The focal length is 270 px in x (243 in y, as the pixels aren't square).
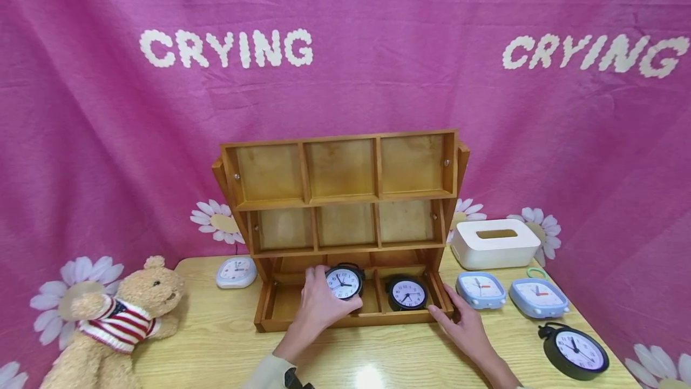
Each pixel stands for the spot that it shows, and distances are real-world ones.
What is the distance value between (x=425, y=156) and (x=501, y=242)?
355 mm

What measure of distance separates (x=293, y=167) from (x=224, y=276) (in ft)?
1.345

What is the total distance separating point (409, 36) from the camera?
1.555 feet

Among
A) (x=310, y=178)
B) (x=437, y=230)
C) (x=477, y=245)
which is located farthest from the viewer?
(x=477, y=245)

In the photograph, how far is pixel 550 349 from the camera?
51.9 centimetres

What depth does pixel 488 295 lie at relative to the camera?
59.9cm

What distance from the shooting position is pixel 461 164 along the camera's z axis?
456 millimetres

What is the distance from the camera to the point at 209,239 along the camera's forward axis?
2.524 feet

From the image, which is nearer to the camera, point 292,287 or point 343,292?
point 343,292

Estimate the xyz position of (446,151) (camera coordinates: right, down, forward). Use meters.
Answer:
(0.189, -0.086, 0.482)

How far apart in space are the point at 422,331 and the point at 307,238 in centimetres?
33.0

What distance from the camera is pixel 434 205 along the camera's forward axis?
57.1cm

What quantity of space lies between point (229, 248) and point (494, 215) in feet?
2.501

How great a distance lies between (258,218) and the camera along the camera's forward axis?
1.927 feet

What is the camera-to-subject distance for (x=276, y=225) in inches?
23.33

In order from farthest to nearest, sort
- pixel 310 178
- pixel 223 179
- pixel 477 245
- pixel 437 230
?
pixel 477 245 > pixel 437 230 > pixel 310 178 > pixel 223 179

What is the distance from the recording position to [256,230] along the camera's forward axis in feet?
1.853

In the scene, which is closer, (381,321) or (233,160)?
(233,160)

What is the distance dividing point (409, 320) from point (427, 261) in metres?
0.156

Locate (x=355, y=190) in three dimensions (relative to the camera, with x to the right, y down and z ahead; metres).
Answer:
(0.027, -0.010, 0.522)

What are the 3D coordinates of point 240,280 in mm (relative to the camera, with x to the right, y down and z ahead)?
(-254, 240, 682)

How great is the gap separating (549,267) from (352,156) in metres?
0.593
